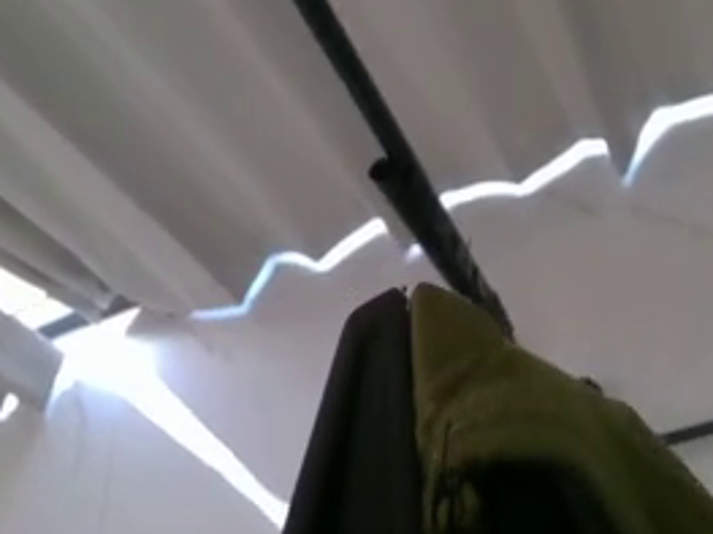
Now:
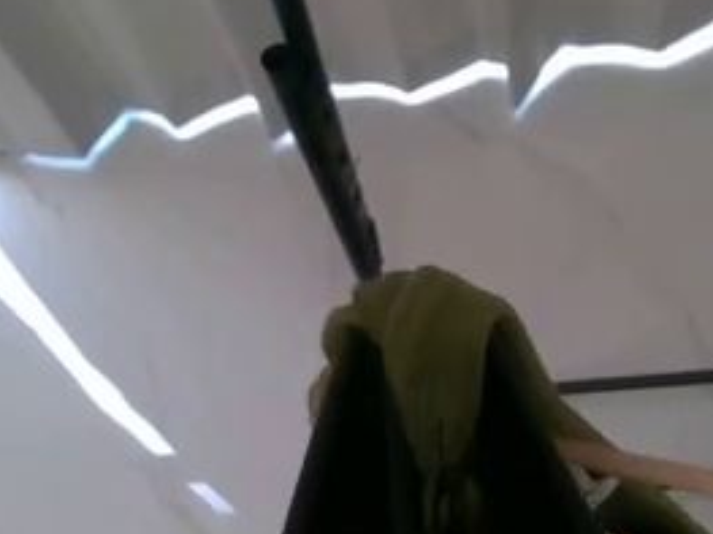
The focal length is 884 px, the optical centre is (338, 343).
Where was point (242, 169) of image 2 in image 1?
[380, 285]
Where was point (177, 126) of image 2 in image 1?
[317, 260]
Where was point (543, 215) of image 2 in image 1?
[669, 267]
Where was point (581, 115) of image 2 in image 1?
[688, 169]
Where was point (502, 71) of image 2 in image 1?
[602, 146]
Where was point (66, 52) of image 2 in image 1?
[212, 218]
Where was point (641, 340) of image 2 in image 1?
out of view
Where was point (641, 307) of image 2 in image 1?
out of view
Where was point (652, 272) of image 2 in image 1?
out of view
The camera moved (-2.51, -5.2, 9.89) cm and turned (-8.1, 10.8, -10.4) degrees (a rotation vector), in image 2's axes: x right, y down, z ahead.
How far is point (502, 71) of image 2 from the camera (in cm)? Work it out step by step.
Match in image 1: (602, 146)
Lens distortion: small
With the camera's turn undone = (602, 146) rotated by (8.1, -10.8, 10.4) degrees = (477, 58)
Disparity in x = 477 - 502 = -25 px
Pixels from centre = 477 - 338 = 139 px
Depth = (focal length × move right - pixels from centre × move ahead) / disparity = (884 × (-2.51) - 139 × 9.89) / (-25) = (-2218.84 - 1374.71) / (-25) = -3593.55 / (-25) = 143.7 cm
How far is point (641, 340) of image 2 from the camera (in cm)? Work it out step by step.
Match in image 1: out of view, so can't triangulate
Estimated depth ≈ 122.5 cm
